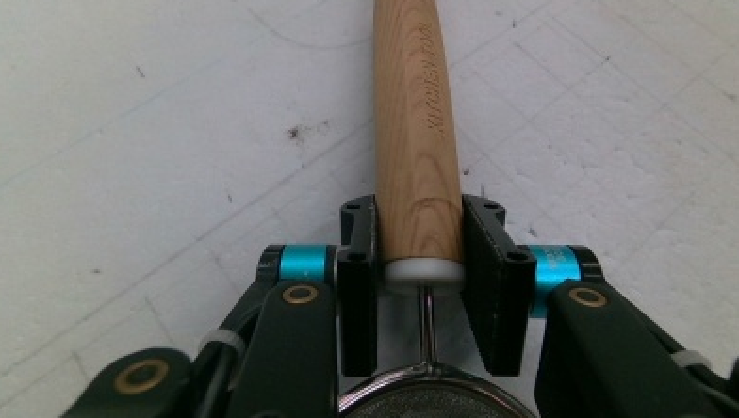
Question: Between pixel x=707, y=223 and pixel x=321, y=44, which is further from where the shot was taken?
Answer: pixel x=321, y=44

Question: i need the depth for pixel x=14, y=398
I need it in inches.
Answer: about 4in

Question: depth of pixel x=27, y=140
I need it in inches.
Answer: about 5in

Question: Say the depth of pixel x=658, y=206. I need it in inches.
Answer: about 5in

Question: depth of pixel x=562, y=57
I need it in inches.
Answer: about 5in

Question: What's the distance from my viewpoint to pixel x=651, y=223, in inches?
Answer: about 5in

